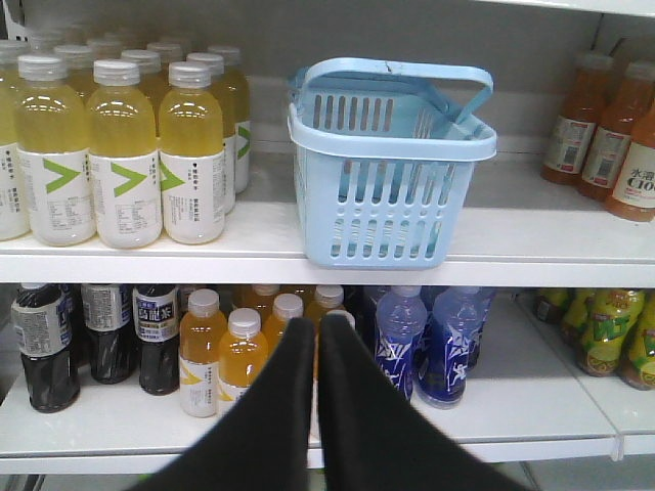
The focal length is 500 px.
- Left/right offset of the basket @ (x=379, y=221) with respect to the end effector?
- 7.0 centimetres to the right.
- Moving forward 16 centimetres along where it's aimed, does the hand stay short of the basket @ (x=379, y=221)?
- Yes.
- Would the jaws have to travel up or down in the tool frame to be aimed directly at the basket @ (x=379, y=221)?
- Down.
